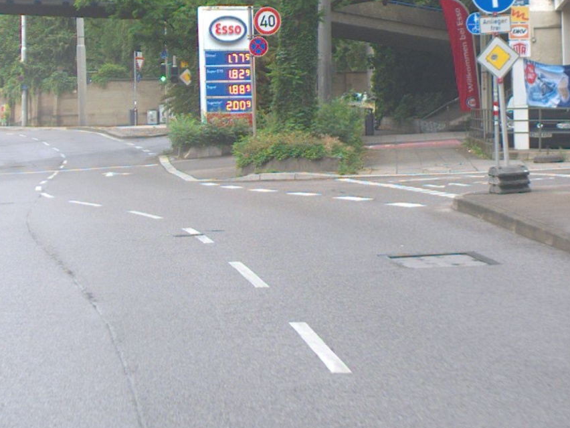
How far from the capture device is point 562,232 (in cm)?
2336

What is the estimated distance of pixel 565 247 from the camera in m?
22.3

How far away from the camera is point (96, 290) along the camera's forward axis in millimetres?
19259

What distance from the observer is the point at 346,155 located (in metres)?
45.5

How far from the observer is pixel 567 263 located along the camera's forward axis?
20800 millimetres

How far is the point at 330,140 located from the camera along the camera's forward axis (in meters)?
46.0
